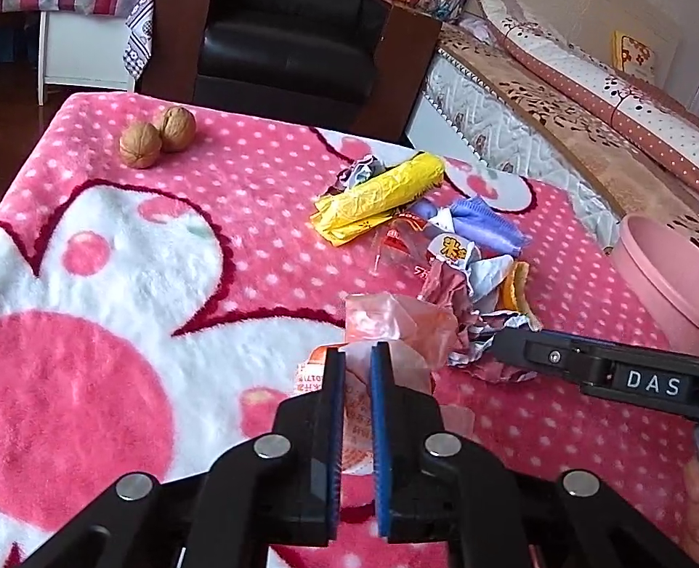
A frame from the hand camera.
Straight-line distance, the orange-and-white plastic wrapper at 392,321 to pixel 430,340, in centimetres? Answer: 1.7 centimetres
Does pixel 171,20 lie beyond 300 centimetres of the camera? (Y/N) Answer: N
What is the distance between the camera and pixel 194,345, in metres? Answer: 0.201 metres
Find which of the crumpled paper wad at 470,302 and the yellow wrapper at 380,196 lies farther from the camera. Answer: the yellow wrapper
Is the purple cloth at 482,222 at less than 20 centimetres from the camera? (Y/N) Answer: N
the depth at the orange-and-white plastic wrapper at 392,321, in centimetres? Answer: 14.1 centimetres
